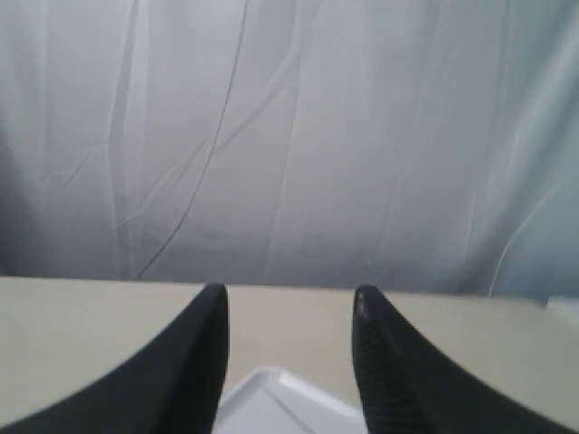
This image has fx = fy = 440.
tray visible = yes
